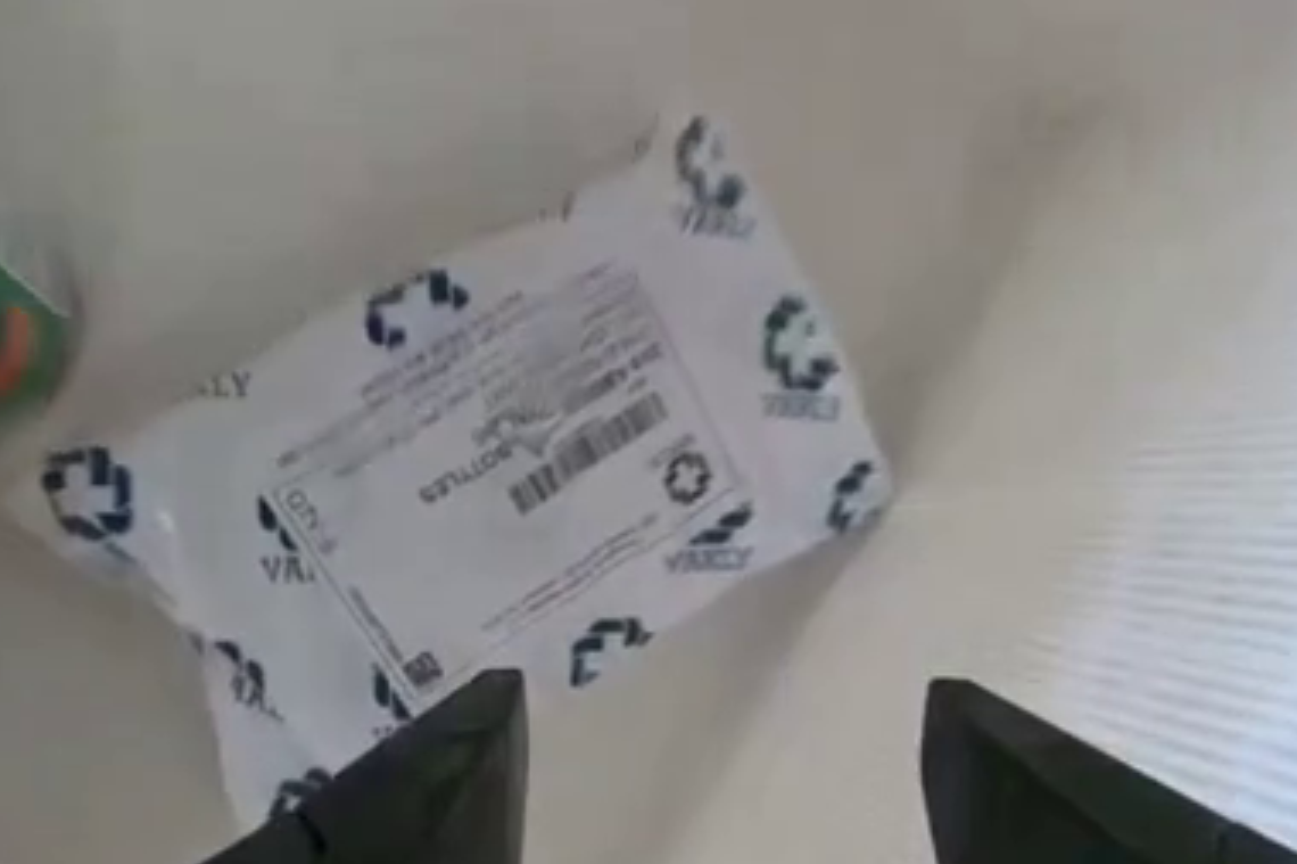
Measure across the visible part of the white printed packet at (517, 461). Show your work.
Actual size: about 16.3 cm
Endpoints: (192, 637), (814, 301)
Apparent size = sqrt((814 - 192)^2 + (637 - 301)^2) = 707 px
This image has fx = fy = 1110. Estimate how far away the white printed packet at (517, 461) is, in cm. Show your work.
Depth = focal length * actual size / apparent size = 1110 * 16.3 / 707 = 25.6 cm
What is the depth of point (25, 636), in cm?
26.5
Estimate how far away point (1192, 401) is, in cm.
22.1
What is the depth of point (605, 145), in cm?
30.0
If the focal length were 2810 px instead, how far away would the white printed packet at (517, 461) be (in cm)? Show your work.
Depth = focal length * actual size / apparent size = 2810 * 16.3 / 707 = 64.8 cm
